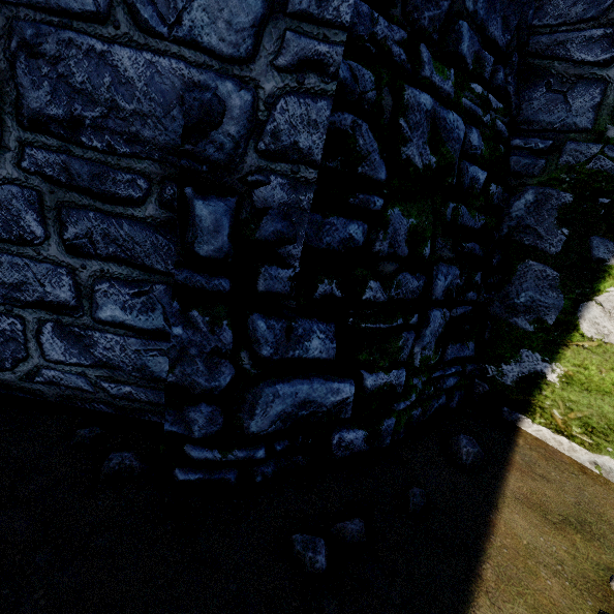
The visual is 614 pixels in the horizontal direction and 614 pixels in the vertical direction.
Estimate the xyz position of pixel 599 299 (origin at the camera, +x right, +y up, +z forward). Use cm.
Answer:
(260, 7, 297)

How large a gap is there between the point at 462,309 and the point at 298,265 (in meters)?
2.05

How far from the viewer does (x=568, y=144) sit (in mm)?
2977

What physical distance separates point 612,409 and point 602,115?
257 centimetres

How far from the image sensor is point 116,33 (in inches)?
64.3

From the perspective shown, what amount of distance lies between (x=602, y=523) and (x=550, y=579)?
0.91m

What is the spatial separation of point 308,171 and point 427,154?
3.58ft

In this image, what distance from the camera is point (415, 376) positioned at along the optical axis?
2997 millimetres

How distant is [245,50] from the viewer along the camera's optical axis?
5.40 ft

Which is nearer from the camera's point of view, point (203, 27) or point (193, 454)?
point (203, 27)

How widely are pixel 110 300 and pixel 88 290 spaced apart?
146mm

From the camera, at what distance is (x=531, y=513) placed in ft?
8.34

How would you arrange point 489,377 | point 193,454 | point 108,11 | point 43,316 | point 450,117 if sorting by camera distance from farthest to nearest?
point 489,377, point 450,117, point 43,316, point 193,454, point 108,11

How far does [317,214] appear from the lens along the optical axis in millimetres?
2079

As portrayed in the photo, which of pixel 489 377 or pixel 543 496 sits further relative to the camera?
pixel 489 377

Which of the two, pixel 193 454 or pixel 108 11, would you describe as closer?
pixel 108 11

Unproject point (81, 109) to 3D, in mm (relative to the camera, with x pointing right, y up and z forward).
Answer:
(-1217, 1067, 1764)

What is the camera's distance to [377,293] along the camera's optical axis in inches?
93.7

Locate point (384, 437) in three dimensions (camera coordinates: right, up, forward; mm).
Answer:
(656, -1113, 2834)

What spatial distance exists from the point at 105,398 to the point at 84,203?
1426 millimetres

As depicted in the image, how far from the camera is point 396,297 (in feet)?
8.24

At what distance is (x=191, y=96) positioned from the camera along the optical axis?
1.70 metres

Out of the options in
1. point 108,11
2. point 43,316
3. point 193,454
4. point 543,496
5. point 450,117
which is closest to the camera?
point 108,11
